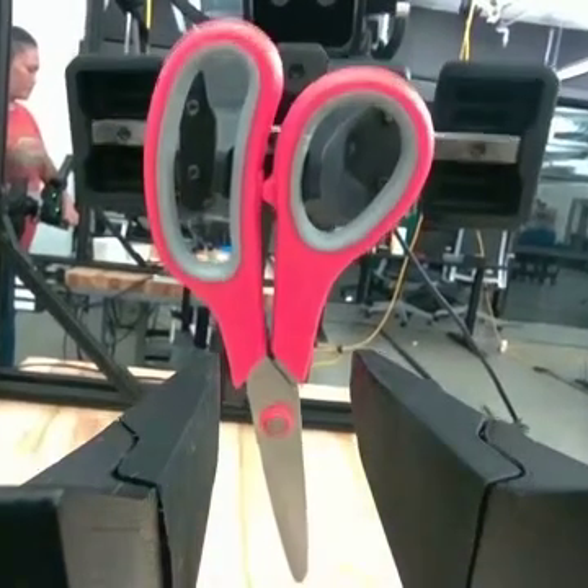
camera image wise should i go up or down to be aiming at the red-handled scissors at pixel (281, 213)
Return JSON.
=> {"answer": "up"}
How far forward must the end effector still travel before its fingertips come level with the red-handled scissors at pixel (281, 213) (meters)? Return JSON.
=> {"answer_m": 0.038}
